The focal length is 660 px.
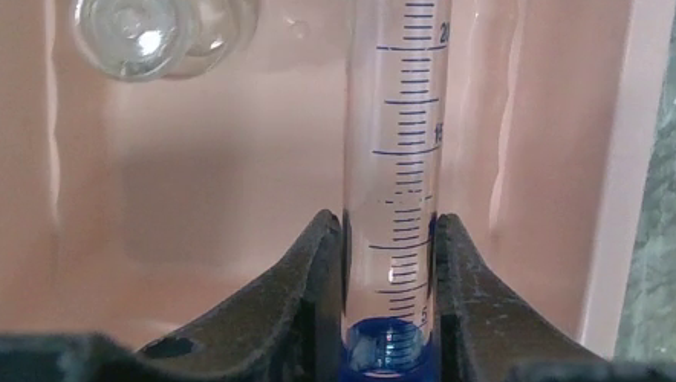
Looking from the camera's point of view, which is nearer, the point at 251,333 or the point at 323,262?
the point at 251,333

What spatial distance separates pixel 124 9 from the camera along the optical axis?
0.21m

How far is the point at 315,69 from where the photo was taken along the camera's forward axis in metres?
0.30

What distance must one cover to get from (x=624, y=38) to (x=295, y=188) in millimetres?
194

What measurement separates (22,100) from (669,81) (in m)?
0.27

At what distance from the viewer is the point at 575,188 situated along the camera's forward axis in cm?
18.3

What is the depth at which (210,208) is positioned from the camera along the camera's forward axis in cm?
32.4

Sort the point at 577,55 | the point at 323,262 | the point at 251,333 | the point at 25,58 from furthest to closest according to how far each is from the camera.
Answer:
1. the point at 25,58
2. the point at 577,55
3. the point at 323,262
4. the point at 251,333

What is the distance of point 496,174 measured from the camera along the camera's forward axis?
0.31 metres

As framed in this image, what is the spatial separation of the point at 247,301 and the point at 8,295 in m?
0.19

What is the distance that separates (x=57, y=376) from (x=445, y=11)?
0.323 ft

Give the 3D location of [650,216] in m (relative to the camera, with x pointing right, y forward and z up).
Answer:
(0.154, 0.309, -0.013)

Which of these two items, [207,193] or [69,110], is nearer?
[69,110]

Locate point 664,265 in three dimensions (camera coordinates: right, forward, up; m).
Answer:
(0.163, 0.315, -0.038)

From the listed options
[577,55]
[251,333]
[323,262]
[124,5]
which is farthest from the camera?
[124,5]

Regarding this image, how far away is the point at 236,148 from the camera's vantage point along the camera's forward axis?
0.32 m

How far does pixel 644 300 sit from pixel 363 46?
10.41 inches

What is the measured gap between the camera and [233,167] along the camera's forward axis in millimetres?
317

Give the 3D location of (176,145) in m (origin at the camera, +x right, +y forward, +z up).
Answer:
(-0.073, 0.315, 0.021)

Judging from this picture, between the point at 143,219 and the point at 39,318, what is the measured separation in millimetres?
67

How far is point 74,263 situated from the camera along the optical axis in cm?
29.8

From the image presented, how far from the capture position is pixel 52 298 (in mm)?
285

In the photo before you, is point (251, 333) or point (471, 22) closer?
point (251, 333)
